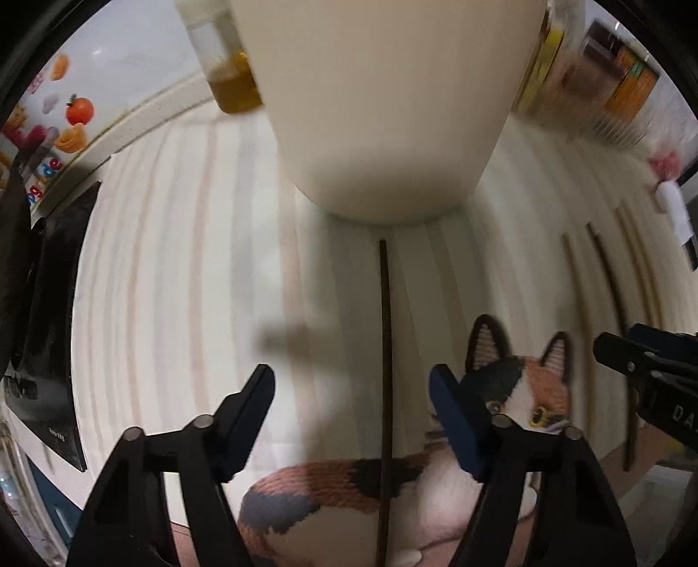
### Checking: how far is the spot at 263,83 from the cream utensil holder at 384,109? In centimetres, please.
approximately 5.7 cm

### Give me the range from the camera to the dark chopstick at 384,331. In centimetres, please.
approximately 16.0 cm

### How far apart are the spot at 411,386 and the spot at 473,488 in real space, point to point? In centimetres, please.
approximately 8.8 cm

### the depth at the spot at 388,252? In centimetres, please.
approximately 17.0 cm

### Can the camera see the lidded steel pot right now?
nope

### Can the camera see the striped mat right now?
yep

